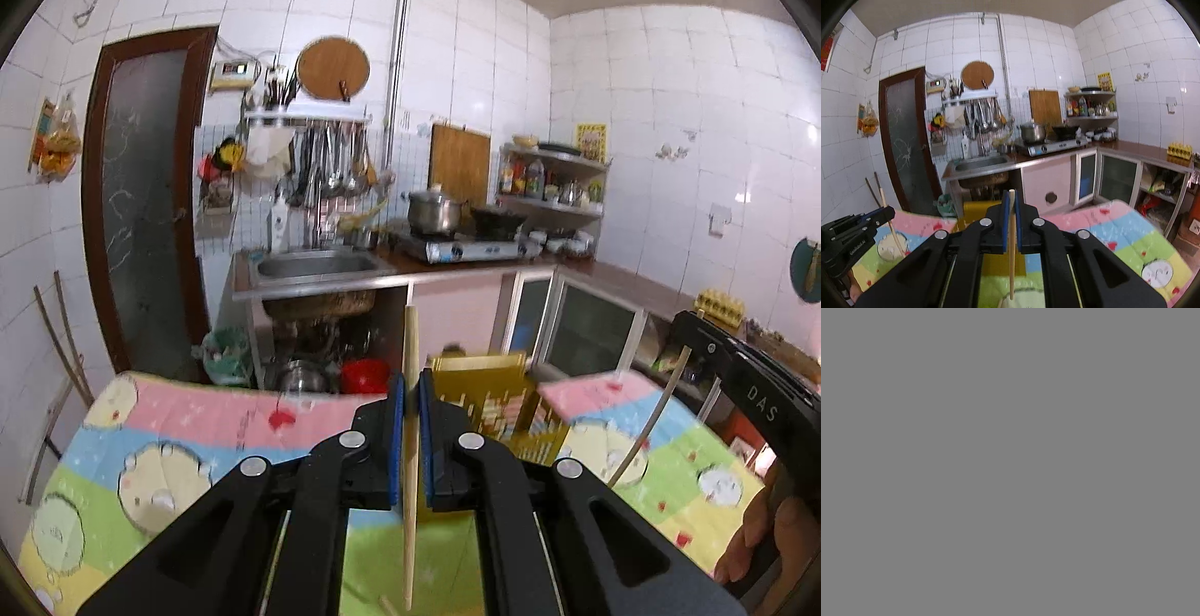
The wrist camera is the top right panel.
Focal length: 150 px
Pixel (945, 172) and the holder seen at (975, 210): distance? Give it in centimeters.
92.3 cm

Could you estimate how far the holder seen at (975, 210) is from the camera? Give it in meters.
0.296 m

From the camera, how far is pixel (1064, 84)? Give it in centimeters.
178.0 cm

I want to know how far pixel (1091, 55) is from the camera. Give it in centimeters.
159.5 cm

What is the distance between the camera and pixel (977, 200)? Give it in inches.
62.5 in

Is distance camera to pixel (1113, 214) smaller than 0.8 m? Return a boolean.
true

